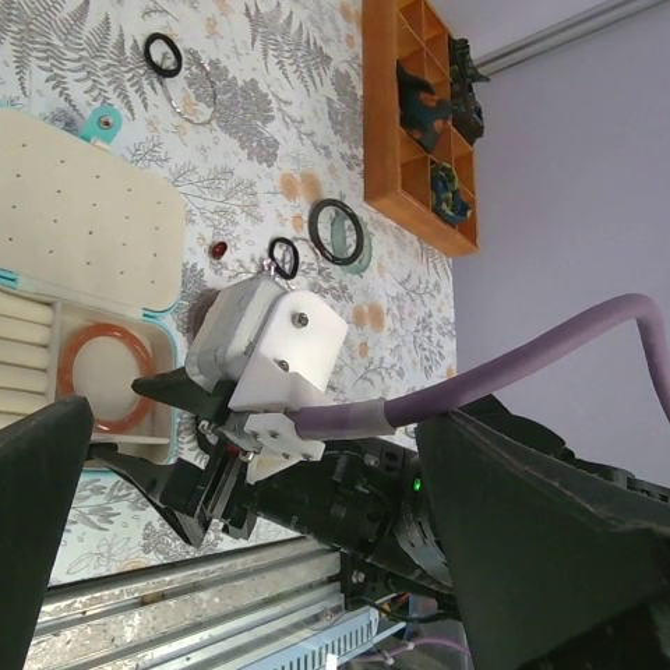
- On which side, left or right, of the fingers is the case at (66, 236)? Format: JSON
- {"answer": "left"}
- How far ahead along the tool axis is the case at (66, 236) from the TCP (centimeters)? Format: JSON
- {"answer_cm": 19.1}
